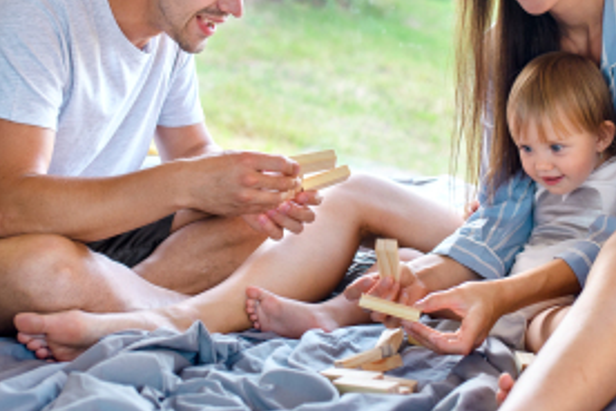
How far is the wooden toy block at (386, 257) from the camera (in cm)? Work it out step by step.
Edge pixels: (390, 238), (393, 280)
Actual size ≈ 7.2 cm
Size in the image = √((393 - 390)² + (280 - 238)²) = 42 px
Focal length ≈ 970 px
Distance = focal length · actual size / size in the image = 970 · 7.2 / 42 = 166.3 cm
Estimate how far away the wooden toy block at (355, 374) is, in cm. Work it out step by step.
Edge pixels: (321, 374), (383, 374)
Actual size ≈ 9.3 cm
Size in the image = 383 - 321 = 62 px
Distance = focal length · actual size / size in the image = 970 · 9.3 / 62 = 145.5 cm
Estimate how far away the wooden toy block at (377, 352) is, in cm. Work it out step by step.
Edge pixels: (341, 366), (401, 327)
Actual size ≈ 11.5 cm
Size in the image = √((401 - 341)² + (366 - 327)²) = 72 px
Distance = focal length · actual size / size in the image = 970 · 11.5 / 72 = 154.9 cm
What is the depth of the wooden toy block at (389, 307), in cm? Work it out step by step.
Edge pixels: (358, 299), (420, 318)
Actual size ≈ 10.3 cm
Size in the image = √((420 - 358)² + (318 - 299)²) = 65 px
Distance = focal length · actual size / size in the image = 970 · 10.3 / 65 = 153.7 cm
